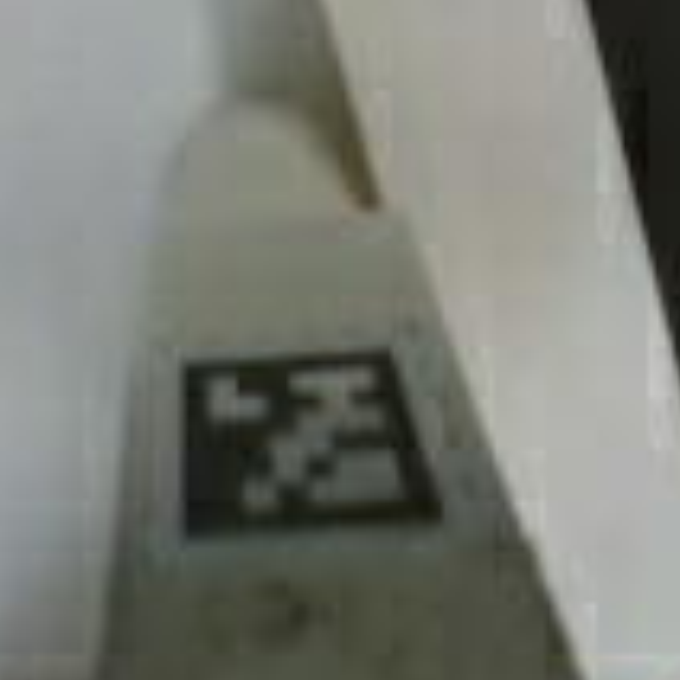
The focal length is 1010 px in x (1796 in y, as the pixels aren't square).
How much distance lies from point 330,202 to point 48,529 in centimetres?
5.6

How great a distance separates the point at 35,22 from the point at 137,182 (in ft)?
0.066

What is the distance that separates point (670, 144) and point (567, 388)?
3.6 centimetres

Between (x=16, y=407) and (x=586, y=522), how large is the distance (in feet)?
0.276

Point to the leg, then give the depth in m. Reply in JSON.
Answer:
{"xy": [490, 112], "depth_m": 0.128}

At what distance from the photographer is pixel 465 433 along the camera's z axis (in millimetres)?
84

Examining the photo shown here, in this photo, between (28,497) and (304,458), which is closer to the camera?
(304,458)

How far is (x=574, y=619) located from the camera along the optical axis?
0.143 m

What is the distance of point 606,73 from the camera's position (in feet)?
0.510

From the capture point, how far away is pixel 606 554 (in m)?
0.142

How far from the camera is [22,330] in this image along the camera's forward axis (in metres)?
0.151

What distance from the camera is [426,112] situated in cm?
12.7

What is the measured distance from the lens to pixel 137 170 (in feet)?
0.489

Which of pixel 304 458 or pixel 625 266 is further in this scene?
pixel 625 266

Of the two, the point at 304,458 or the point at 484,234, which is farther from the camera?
the point at 484,234

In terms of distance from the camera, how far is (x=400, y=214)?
12.7 centimetres

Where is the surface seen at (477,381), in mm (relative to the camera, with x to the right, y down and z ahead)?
(18, 3, 135)

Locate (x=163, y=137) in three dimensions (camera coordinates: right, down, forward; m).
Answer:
(-0.026, -0.017, 0.149)
